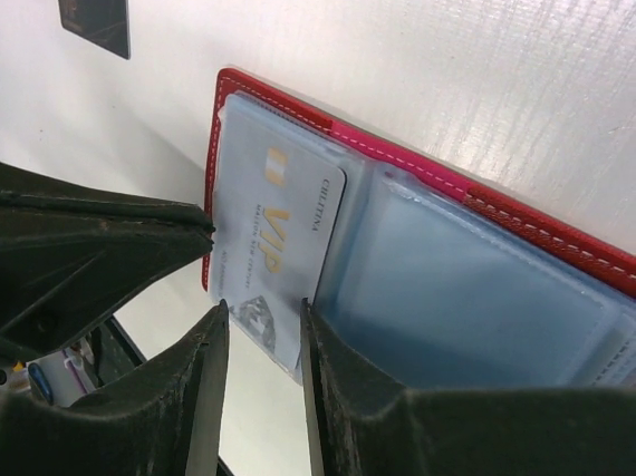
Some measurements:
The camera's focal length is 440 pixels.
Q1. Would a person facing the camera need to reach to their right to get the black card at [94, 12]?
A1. yes

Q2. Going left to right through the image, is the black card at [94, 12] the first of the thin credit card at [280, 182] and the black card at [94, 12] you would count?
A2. yes

